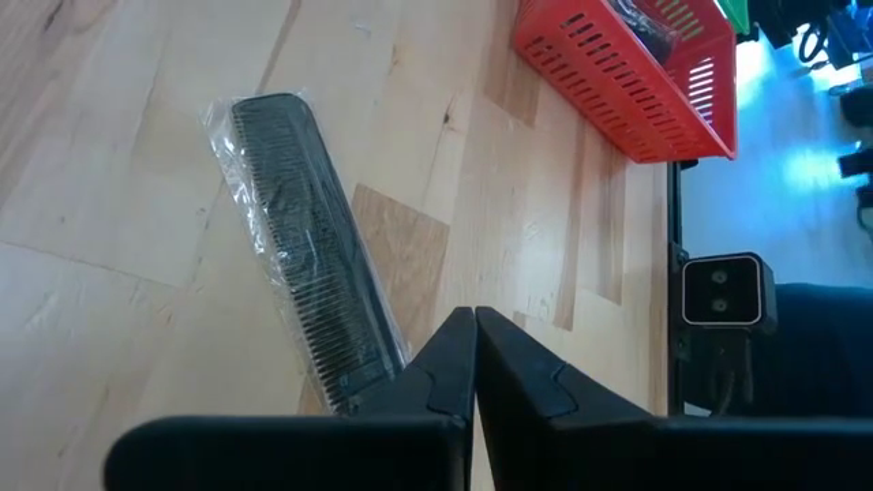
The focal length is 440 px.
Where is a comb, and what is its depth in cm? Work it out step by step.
Location: (347, 326)
Edges: (278, 263), (358, 234)
Apparent span = sqrt((358 - 278)**2 + (263 - 234)**2) = 85 px
Real span ~ 3.0 cm
Depth = focal length * real span / apparent span = 440 * 3.0 / 85 = 15.5 cm
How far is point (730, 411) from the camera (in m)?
0.261
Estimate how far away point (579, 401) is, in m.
0.061
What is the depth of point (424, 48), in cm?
20.2
